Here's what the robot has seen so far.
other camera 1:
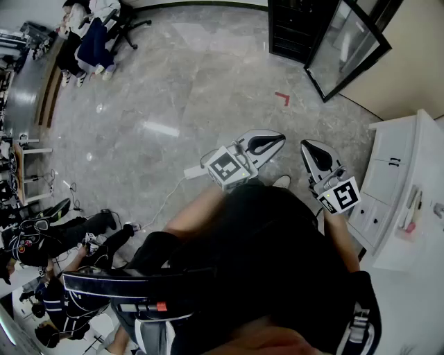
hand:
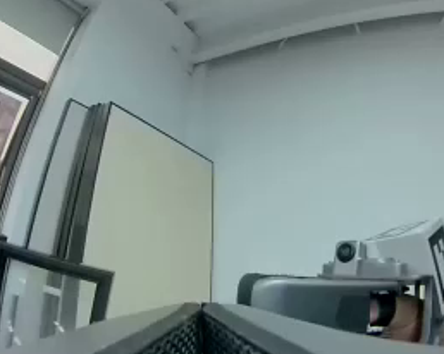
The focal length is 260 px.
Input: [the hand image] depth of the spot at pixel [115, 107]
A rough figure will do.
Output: Around 1.2 metres.
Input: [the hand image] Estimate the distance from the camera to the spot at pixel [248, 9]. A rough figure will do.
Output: Estimated at 1.8 metres.
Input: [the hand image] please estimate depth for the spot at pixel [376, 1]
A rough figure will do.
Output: I'd estimate 1.4 metres.
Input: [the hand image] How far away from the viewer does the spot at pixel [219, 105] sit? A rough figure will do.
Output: Looks like 2.0 metres.
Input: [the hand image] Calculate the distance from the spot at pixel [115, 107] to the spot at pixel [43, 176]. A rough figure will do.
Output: Just about 0.5 metres.
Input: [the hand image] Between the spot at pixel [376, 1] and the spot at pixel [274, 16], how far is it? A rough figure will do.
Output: About 0.7 metres apart.
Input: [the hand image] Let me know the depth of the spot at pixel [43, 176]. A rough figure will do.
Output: It's 1.2 metres away.
